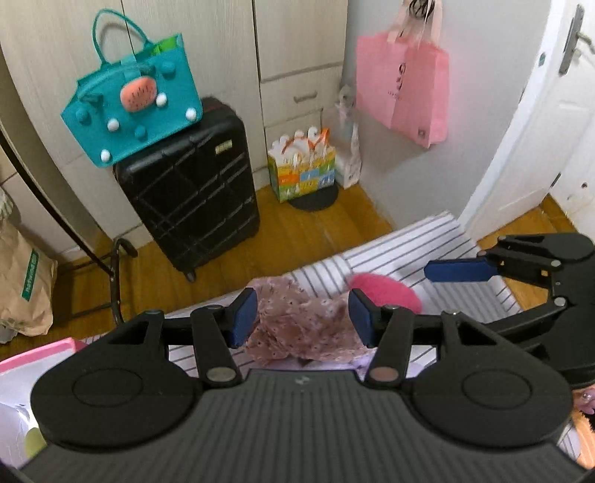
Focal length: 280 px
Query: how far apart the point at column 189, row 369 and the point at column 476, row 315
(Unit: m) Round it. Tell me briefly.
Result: Just about 0.26 metres.
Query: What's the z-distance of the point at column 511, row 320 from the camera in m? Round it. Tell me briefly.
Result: 0.10 metres or so.
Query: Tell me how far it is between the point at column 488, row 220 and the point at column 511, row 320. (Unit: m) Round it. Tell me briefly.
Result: It's about 0.97 metres.
